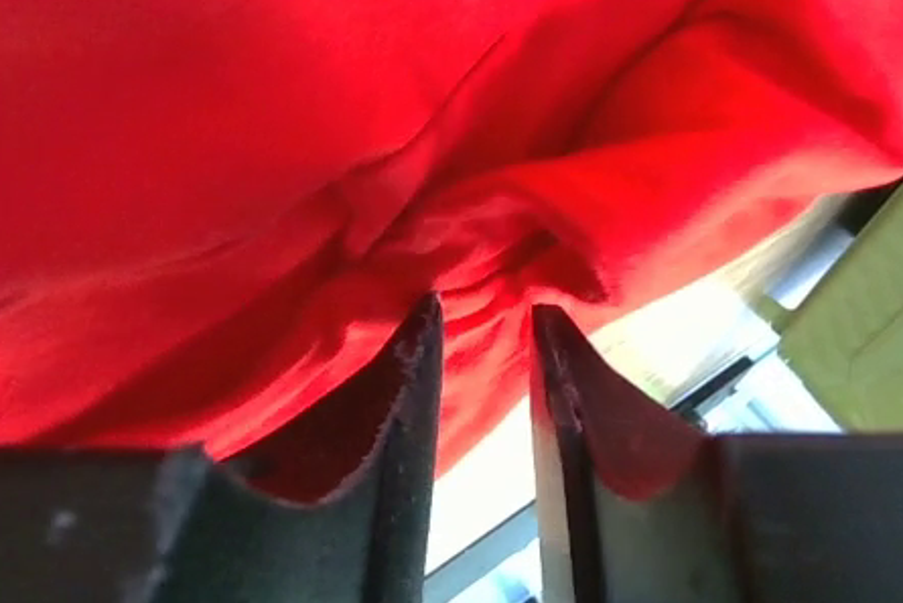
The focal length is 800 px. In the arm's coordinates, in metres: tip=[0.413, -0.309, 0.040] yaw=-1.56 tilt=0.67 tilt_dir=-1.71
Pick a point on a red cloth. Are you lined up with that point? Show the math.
Red cloth: at (465, 15)
Where the gripper would land if lowered straight down: (472, 279)
Offset right in the picture ≈ 0.006 m
Offset up in the picture ≈ 0.059 m
Picture right, in the arm's axes = (cos(yaw), sin(yaw)) = (cos(-1.56), sin(-1.56)) = (0.011, -1.000)
Picture up, in the arm's axes = (-sin(yaw), cos(yaw)) = (1.000, 0.011)
Move = offset right × picture right + offset up × picture up = 0.006 × (0.011, -1.000) + 0.059 × (1.000, 0.011) = (0.059, -0.005) m
Goal = tip + move = (0.413, -0.309) + (0.059, -0.005) = (0.472, -0.314) m
Distance to move = √(0.059² + (-0.005)²) = 0.059 m
Lined up (within 0.02 m)? 0.059 ≥ 0.02, so no
